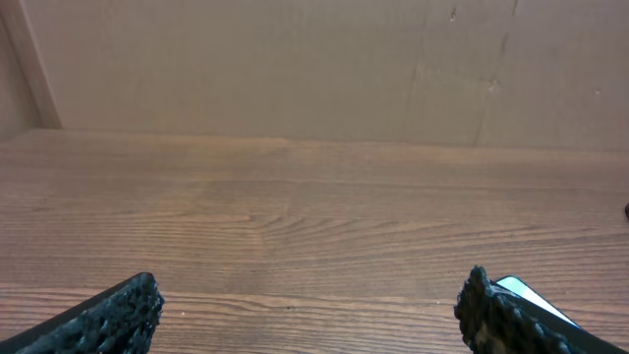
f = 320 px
[request] Find the difference in distance from the camera, the spot at pixel 536,43 versus the spot at pixel 415,253. In centimeters, please. Leave out the unit.
[reply] 18.6
[request] Which is the closer of the two, the spot at pixel 553,165 or the spot at pixel 350,292?
[reply] spot at pixel 350,292
[request] The spot at pixel 150,153 — depth, in centimeters? Leave out the unit.
[reply] 54.4
[request] How far does the camera sit from the spot at pixel 157,44, in centimeters? Leave out the unit.
[reply] 54.9
